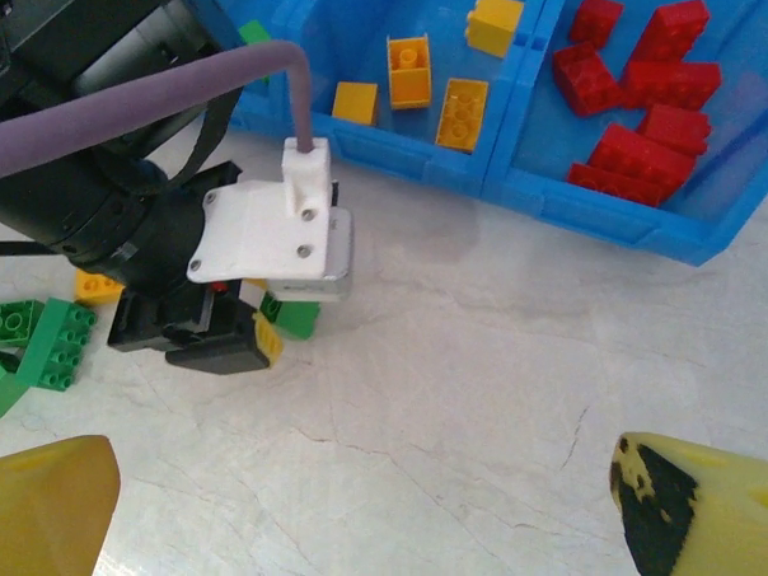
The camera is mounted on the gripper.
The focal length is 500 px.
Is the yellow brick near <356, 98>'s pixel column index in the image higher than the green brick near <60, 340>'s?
Yes
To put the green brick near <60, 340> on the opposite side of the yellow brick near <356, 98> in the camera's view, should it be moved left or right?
Right
